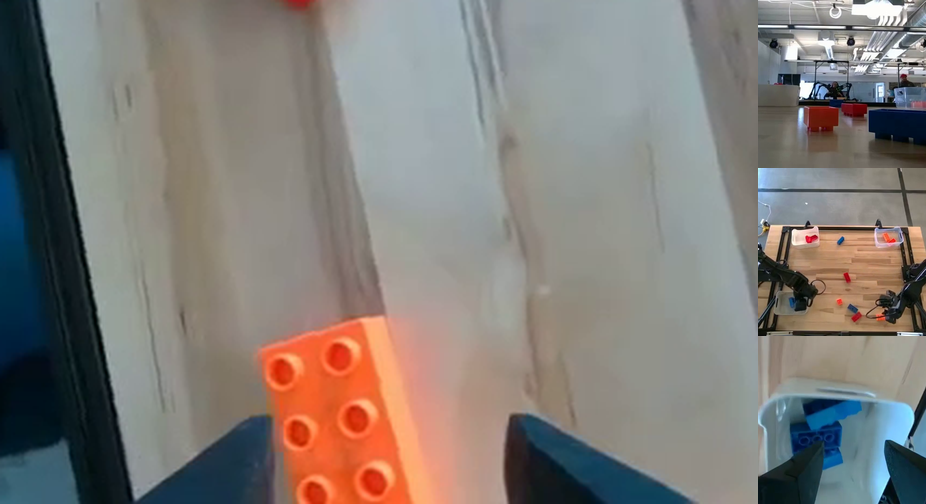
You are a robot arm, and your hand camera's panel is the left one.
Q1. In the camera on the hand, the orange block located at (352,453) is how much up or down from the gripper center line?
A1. 4.0 centimetres down.

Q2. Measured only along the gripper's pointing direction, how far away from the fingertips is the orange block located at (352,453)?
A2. 6.3 centimetres.

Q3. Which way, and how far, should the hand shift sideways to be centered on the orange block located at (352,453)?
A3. 0.6 centimetres left.

